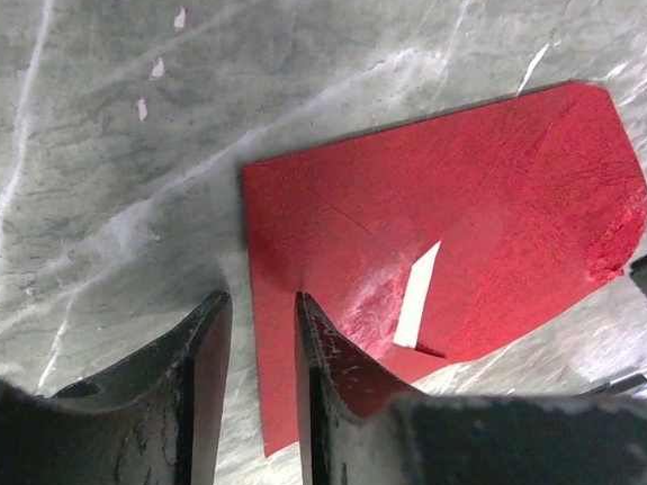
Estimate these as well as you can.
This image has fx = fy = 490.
Input: depth of the surface at (203, 239)
Report lengths in m. Leave out the unit.
Output: 0.128
Input: For my depth test, please say which of the surface at (617, 325) and the surface at (281, 466) is the farther object.
Output: surface at (617, 325)
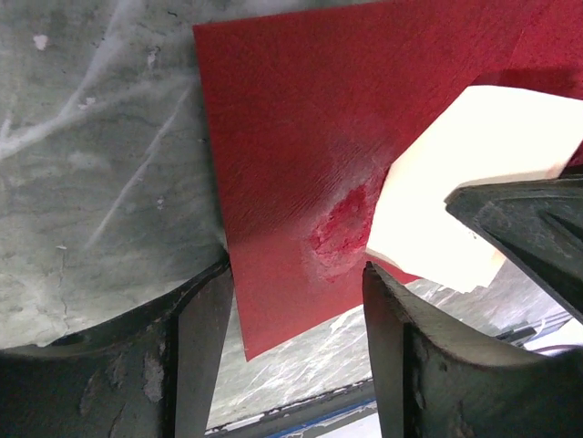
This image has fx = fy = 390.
Input: depth of the surface at (394, 74)
Report lengths in m. Leave out the unit.
Output: 0.115
Input: For my depth test, please say which of the surface at (238, 138) and the surface at (55, 78) is the farther object.
Output: surface at (238, 138)
